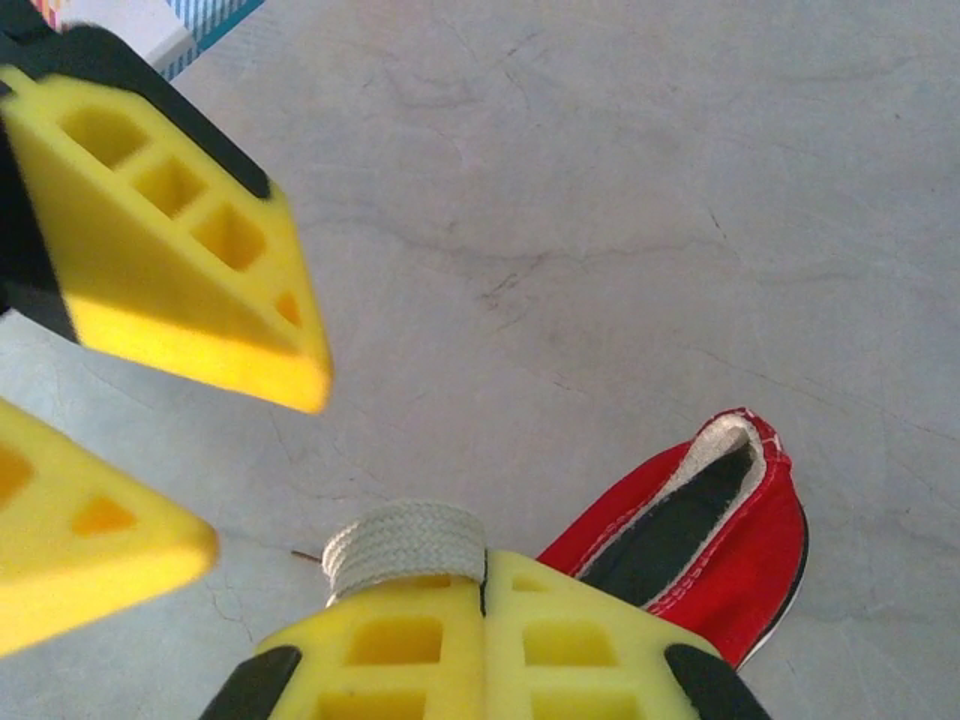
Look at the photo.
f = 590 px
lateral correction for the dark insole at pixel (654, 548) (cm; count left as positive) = -5.2
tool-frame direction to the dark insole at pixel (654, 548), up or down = down
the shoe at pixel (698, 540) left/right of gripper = right
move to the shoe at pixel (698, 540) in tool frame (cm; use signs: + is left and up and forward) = -6.4, -5.1, 6.4
